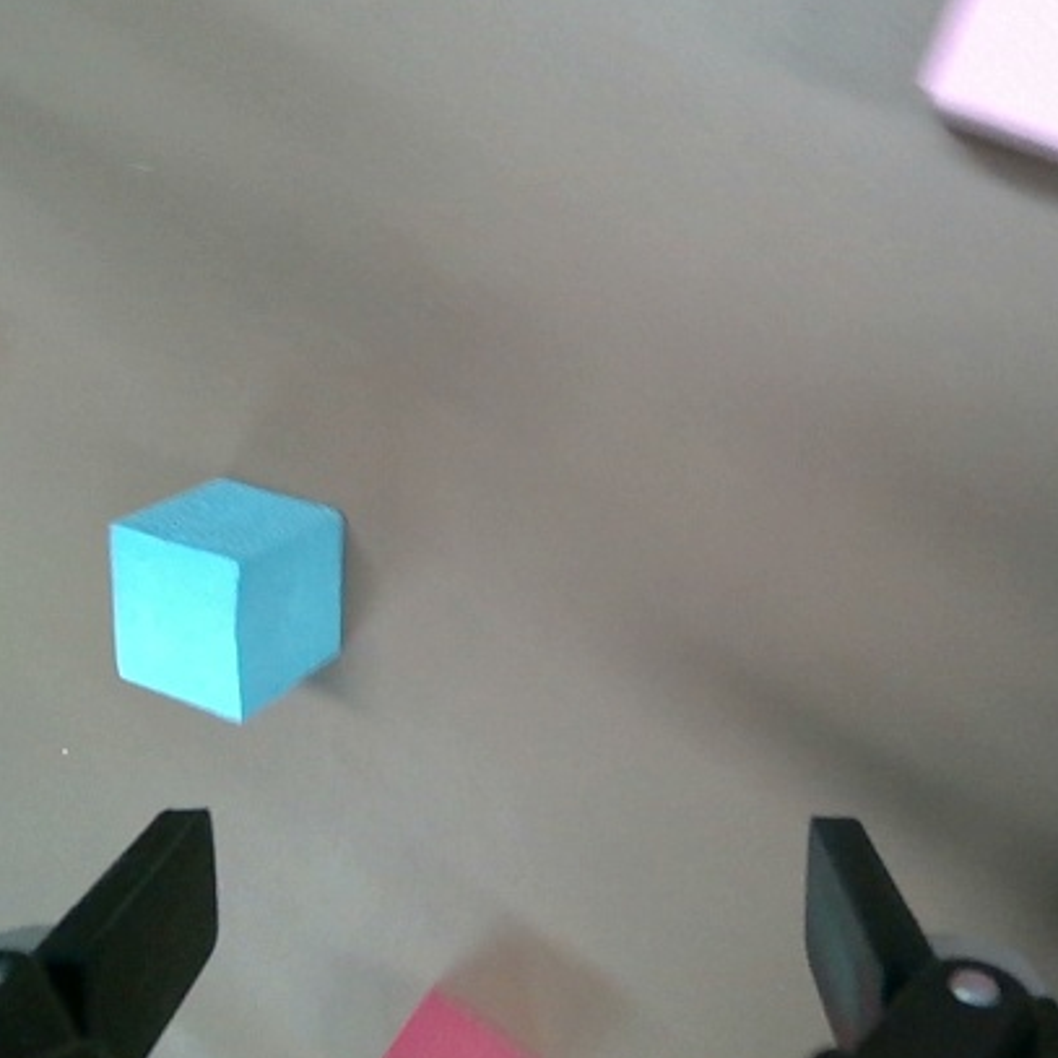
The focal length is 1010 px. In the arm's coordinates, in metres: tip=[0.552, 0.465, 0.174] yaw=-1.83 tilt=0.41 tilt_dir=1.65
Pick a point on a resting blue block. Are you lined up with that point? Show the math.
Resting blue block: at (230, 565)
Going straight down, the gripper lands at: (760, 525)
Offset right in the image ≈ -0.168 m
Offset up in the image ≈ -0.015 m
Image right, in the arm's axes = (cos(yaw), sin(yaw)) = (cos(-1.83), sin(-1.83)) = (-0.256, -0.967)
Image up, in the arm's axes = (-sin(yaw), cos(yaw)) = (0.967, -0.256)
Move = offset right × image right + offset up × image up = -0.168 × (-0.256, -0.967) + (-0.015) × (0.967, -0.256) = (0.029, 0.166) m
New position = tip + move = (0.552, 0.465) + (0.029, 0.166) = (0.581, 0.631) m
Length of the move = √(0.029² + 0.166²) = 0.169 m
Lined up (within 0.02 m)? 0.169 ≥ 0.02, so no
